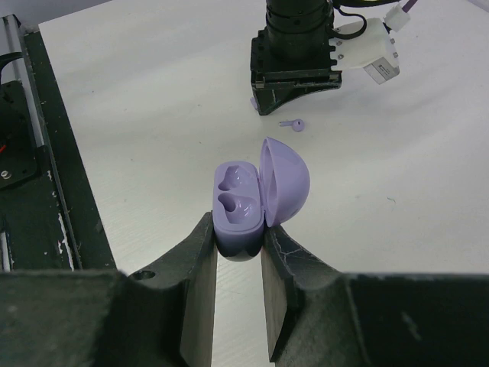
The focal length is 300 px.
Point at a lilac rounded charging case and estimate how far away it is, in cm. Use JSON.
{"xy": [250, 198], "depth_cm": 12.4}
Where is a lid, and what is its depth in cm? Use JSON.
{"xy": [284, 172], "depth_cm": 11.4}
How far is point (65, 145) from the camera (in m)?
0.412
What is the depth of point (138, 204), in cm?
35.5
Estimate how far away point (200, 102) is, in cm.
43.2
